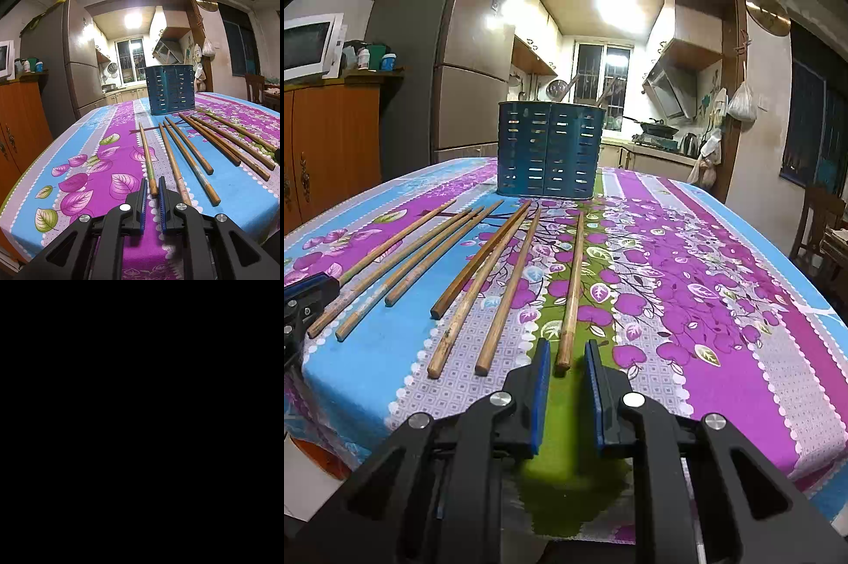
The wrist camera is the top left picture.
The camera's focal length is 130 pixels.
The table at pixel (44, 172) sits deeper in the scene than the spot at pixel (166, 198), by 11.3 cm.
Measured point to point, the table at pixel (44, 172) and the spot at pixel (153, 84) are 33.3 cm apart.
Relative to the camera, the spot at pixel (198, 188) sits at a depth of 11.5 cm.
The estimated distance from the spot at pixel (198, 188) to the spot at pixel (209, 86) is 171.8 cm.
